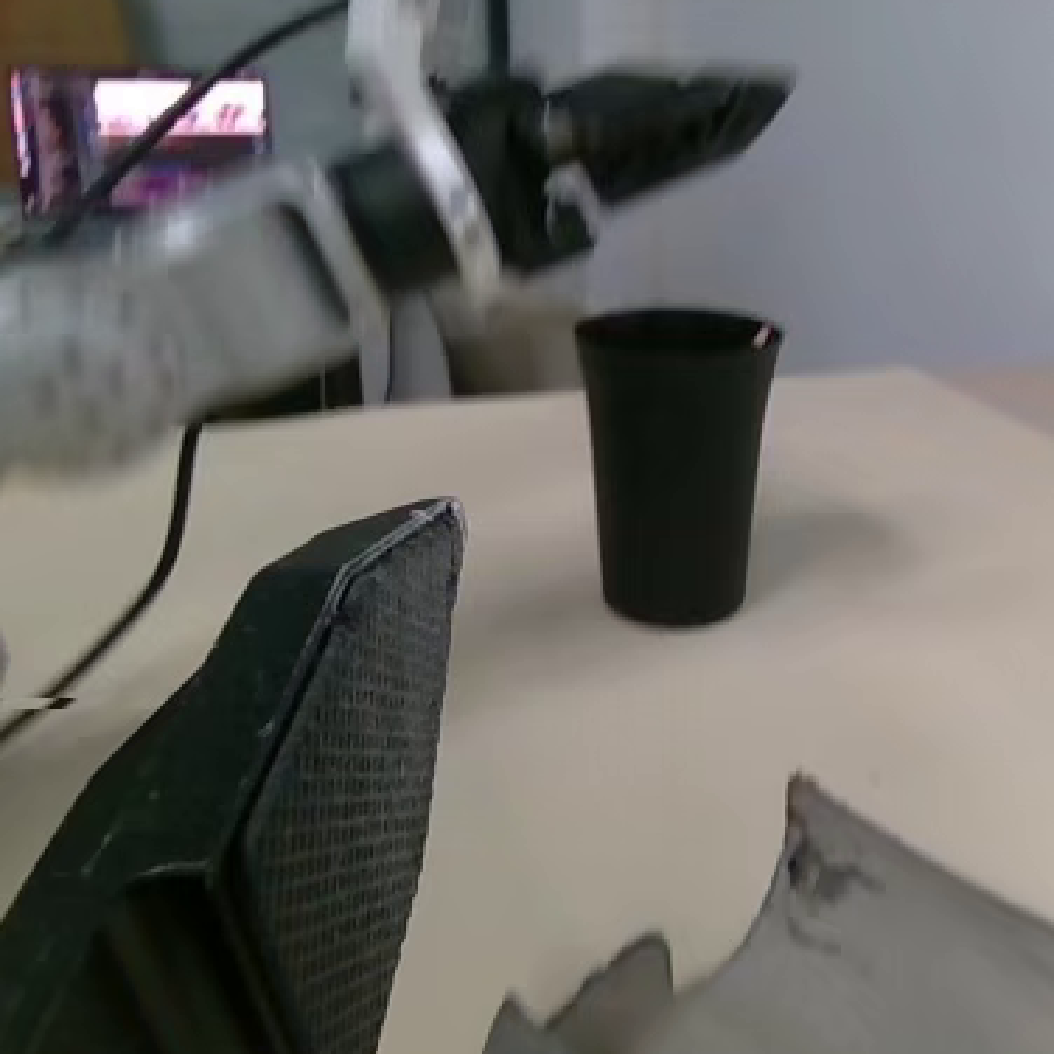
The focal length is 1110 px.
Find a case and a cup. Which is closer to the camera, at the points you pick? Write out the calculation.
Case: pixel (934, 999), depth: about 24.4 cm
Cup: pixel (682, 472), depth: about 40.5 cm
Compare the depths: 24.4 < 40.5
Answer: case
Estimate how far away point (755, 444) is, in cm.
42.2
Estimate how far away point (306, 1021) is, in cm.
6.4
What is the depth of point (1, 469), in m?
0.301
